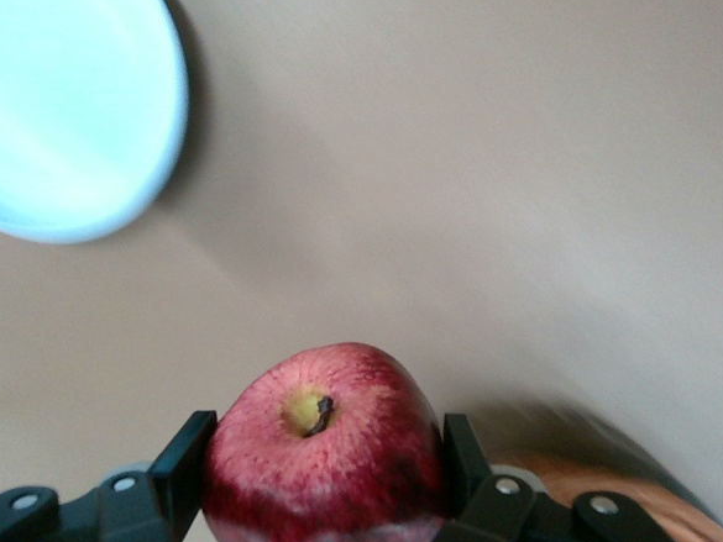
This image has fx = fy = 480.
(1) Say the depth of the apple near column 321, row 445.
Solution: Approximately 5.0 inches.
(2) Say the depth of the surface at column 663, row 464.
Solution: Approximately 13.9 inches.
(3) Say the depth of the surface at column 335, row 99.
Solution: Approximately 11.6 inches.
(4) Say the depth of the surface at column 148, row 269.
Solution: Approximately 13.2 inches.
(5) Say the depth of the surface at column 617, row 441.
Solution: Approximately 13.8 inches.
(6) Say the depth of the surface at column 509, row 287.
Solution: Approximately 12.6 inches.
